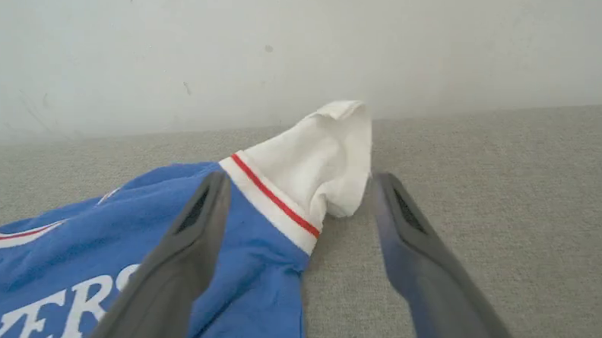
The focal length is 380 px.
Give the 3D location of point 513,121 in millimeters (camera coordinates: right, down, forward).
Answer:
(200, -44, 349)

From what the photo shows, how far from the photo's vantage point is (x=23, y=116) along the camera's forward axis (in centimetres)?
57.0

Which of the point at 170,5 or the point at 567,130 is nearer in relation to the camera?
the point at 567,130

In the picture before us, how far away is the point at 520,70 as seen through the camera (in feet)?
1.448

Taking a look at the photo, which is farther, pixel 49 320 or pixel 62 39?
pixel 62 39

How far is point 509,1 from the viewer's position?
0.388m

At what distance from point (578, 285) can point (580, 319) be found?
0.87 inches

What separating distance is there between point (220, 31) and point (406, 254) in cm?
42.6

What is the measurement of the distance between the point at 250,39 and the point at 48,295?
0.334 metres

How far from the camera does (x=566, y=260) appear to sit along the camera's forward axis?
0.741 feet

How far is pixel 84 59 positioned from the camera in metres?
0.491

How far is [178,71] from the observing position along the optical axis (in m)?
0.489

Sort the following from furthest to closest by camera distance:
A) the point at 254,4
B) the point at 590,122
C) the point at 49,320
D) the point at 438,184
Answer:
the point at 254,4 > the point at 590,122 > the point at 438,184 > the point at 49,320

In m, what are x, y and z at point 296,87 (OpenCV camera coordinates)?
(-0.008, -0.108, 0.490)

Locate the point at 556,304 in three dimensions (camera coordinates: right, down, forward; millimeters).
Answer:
(137, 74, 206)

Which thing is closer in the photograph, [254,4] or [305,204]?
[305,204]

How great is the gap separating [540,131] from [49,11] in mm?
568

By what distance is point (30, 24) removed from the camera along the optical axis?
1.518ft

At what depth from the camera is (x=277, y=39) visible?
0.445 meters

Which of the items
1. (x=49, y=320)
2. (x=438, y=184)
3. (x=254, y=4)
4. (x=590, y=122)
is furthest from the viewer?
(x=254, y=4)

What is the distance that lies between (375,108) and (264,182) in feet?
0.967

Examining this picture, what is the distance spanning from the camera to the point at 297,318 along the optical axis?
0.211 m

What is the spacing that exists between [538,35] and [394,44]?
161mm
